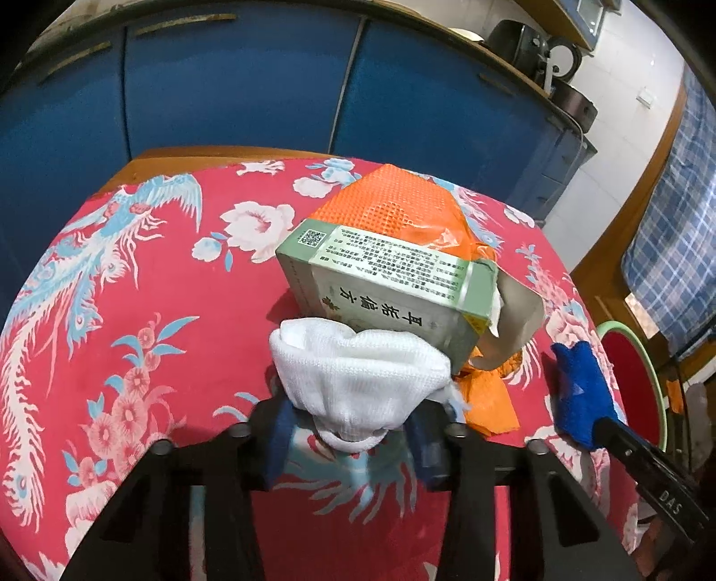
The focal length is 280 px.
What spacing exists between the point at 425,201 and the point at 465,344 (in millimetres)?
105

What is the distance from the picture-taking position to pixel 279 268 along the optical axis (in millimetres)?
172

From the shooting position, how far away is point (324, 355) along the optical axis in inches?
3.52

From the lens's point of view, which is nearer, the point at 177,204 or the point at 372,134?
the point at 177,204

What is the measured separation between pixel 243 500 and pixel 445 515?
0.340 ft

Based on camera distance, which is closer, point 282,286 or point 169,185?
point 282,286

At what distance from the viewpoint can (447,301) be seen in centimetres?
8.4

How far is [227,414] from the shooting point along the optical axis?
0.368ft

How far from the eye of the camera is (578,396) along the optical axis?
0.13 m

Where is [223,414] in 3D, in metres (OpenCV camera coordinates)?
(-0.060, 0.050, 0.112)

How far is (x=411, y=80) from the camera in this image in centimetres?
40.0

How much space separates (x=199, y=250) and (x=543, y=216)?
4.843 ft

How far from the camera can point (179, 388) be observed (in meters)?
0.11

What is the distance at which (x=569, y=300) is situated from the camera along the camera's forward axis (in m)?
0.23

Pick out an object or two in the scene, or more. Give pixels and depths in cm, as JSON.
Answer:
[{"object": "green carton", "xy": [385, 286], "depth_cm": 9.1}]

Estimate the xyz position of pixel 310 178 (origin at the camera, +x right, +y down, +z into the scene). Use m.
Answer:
(-0.041, -0.126, 0.251)

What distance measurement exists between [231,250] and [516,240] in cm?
29.7

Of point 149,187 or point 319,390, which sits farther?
point 149,187
